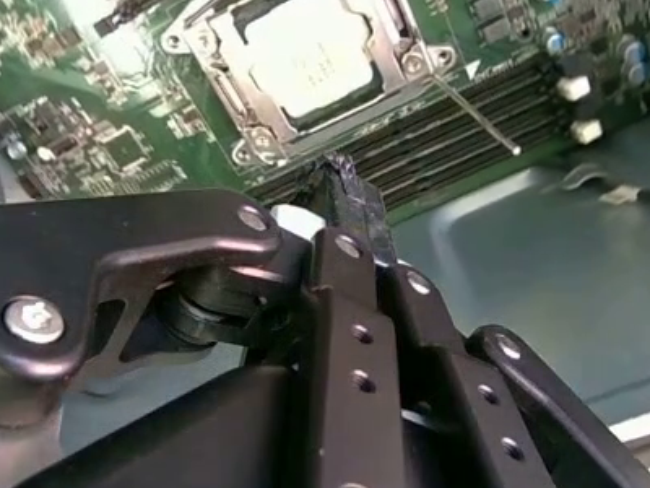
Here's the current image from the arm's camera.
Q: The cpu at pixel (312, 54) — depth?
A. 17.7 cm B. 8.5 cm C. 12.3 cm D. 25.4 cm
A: D.
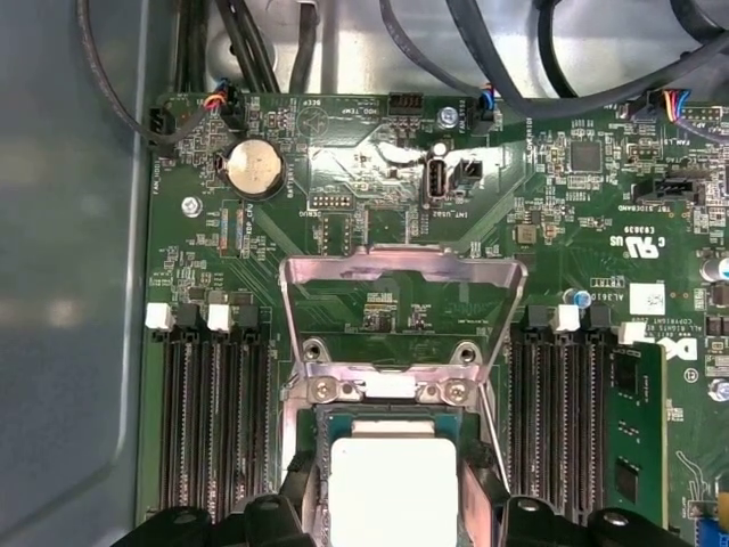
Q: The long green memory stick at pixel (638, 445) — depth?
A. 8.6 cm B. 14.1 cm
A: B.
